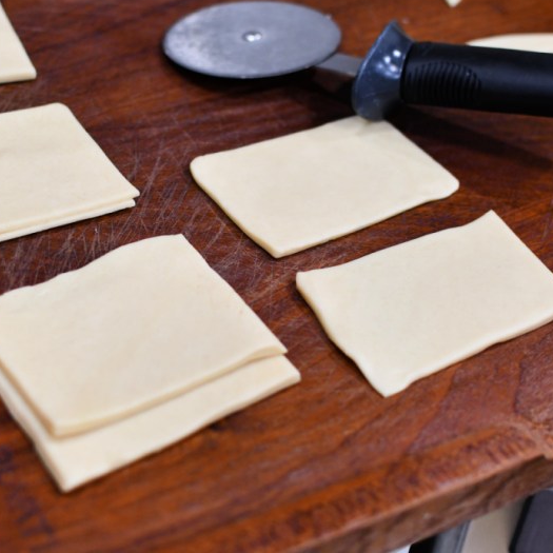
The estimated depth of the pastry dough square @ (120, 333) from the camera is 0.545 meters.
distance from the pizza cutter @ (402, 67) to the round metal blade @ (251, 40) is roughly 0.083 meters
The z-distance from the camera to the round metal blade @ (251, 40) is 0.691 meters.
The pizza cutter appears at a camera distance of 0.644 meters.
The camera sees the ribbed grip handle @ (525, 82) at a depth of 0.621 meters.
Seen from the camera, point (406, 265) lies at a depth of 0.585 meters.
